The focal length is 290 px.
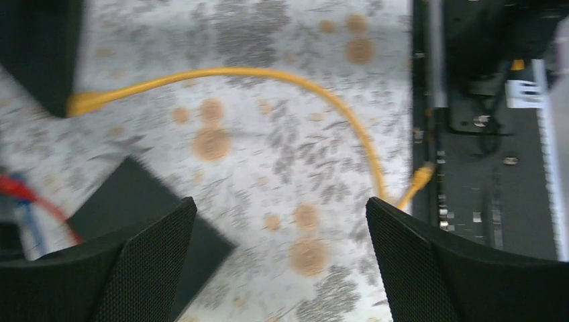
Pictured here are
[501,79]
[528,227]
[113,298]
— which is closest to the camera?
[113,298]

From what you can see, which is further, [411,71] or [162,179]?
[411,71]

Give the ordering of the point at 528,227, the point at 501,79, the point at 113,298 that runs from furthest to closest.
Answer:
1. the point at 501,79
2. the point at 528,227
3. the point at 113,298

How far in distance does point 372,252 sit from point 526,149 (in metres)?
0.214

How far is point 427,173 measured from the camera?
33.0 cm

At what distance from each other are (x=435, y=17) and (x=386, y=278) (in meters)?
0.385

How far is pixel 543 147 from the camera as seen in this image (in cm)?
32.7

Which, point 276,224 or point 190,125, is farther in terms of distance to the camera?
point 190,125

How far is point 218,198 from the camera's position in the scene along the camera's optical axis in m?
0.331

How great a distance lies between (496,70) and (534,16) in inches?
3.89

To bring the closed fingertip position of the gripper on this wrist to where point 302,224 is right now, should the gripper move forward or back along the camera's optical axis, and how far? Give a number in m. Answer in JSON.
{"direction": "forward", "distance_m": 0.172}

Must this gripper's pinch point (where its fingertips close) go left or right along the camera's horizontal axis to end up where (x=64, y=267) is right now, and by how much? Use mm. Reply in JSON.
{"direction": "left", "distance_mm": 45}

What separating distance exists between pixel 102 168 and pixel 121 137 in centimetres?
4.2

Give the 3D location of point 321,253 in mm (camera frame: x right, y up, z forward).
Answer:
(38, -97, 313)

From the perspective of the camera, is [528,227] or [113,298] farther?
[528,227]

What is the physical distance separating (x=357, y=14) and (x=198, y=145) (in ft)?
0.883

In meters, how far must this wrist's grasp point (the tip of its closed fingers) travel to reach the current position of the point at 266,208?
0.181

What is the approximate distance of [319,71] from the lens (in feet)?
1.195

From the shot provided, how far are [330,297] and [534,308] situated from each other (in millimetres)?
273

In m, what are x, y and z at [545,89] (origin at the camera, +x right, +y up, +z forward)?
(0.314, 0.090, 0.345)

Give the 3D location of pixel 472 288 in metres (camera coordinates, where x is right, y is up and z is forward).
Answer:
(0.043, -0.029, 0.067)

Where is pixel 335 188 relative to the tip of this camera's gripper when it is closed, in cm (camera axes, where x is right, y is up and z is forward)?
(5.9, -0.9, 18.0)

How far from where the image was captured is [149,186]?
312mm

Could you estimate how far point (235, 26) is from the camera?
384mm

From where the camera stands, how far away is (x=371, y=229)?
14.1 cm

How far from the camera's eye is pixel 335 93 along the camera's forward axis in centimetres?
35.6

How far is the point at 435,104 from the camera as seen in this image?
0.351 meters
